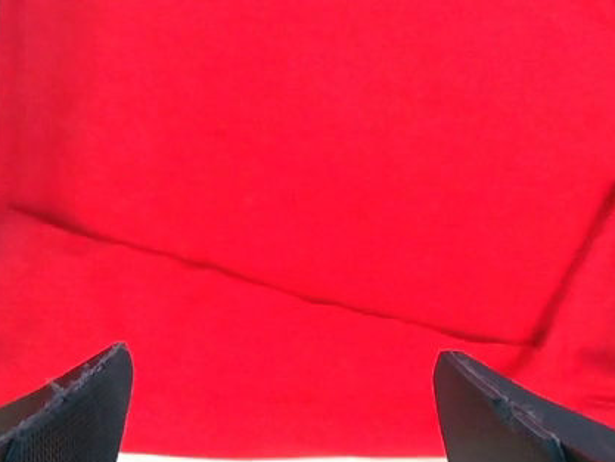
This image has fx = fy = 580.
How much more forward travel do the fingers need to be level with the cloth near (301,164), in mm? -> Approx. 200 mm.
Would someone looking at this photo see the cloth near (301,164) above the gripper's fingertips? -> Yes.
